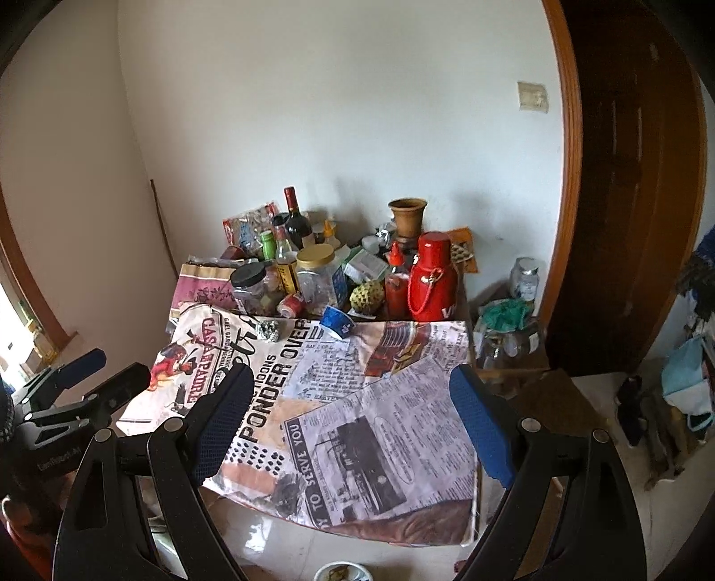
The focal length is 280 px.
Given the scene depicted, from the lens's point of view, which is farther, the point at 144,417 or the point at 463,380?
the point at 144,417

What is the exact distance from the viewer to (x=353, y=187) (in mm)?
769

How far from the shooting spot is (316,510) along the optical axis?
11.80 inches

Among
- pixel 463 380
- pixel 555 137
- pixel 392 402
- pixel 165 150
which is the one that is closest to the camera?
pixel 463 380

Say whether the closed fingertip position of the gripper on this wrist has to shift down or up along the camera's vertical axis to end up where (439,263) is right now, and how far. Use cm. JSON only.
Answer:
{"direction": "up", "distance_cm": 9.5}

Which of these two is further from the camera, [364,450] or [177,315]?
[177,315]

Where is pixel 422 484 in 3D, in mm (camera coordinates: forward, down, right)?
(309, 264, 102)

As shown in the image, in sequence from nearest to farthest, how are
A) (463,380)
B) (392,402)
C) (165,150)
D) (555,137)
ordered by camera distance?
1. (463,380)
2. (392,402)
3. (555,137)
4. (165,150)

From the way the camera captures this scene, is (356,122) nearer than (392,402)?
No

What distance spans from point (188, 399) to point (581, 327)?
2.02 meters

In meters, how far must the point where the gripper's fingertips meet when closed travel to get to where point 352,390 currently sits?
0.37

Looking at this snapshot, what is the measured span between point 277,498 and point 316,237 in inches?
24.87

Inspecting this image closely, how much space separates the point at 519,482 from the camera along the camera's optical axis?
4.8cm

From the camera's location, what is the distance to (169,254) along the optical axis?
105.1 centimetres

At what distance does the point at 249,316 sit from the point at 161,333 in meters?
0.71

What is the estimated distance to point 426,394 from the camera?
1.430ft

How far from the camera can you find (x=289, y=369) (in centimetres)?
53.9

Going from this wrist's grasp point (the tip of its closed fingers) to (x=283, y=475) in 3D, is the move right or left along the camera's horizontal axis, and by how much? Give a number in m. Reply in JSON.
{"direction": "left", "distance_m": 0.102}

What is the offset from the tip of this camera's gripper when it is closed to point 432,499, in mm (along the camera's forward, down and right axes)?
(157, 241, 112)

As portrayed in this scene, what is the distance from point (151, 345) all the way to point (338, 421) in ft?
3.23

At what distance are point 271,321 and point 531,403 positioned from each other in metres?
0.74

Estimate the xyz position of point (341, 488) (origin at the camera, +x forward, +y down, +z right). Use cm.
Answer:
(32.5, 27.7, -1.2)

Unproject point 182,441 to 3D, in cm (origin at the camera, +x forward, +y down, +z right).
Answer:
(6.4, 4.5, -5.1)

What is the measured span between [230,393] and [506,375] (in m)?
0.86

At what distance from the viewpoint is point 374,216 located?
80.9 cm

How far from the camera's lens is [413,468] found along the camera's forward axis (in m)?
0.33

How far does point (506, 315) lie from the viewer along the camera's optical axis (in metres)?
0.70
